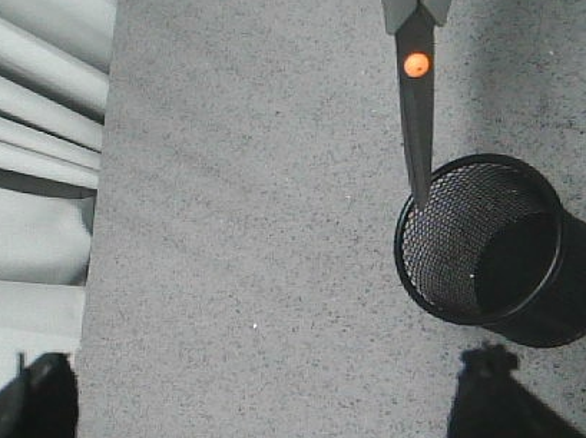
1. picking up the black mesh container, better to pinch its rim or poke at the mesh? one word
Rim
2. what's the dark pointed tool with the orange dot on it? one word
Scissors
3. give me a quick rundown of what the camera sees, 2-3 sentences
A black mesh cup is on a grey speckled surface, with the closed blades of a pair of scissors pointing down at its rim from the top of the frame. Folds of white material run along the left side. Dark gripper fingers show at the bottom corners.
4. How far do you reckon the scissors at (414, 33) is from pixel (532, 89) (cm)? Answer in JSON.
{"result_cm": 22.4}
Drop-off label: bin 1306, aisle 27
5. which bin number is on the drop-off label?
Bin 1306
